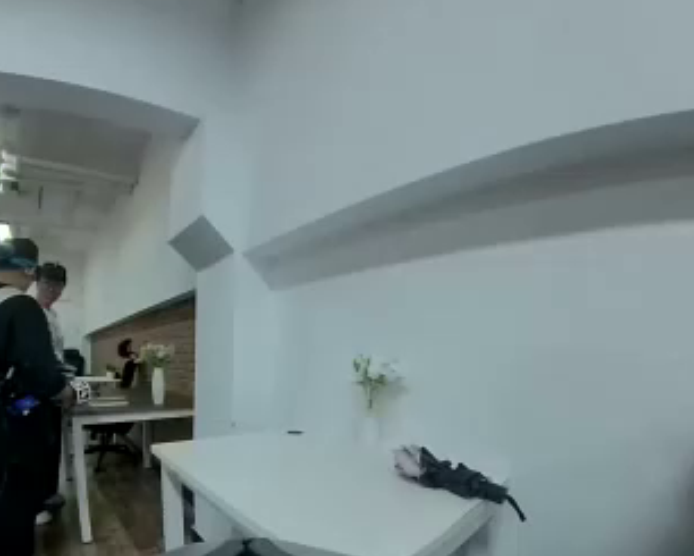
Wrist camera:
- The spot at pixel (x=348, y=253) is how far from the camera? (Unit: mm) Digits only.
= 1251
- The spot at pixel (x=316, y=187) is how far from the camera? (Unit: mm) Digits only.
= 1169
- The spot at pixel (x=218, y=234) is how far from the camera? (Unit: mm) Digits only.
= 1403
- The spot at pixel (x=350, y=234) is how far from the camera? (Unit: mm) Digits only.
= 1255
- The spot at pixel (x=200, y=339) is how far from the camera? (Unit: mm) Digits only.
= 1540
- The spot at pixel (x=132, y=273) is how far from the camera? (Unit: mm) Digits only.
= 2909
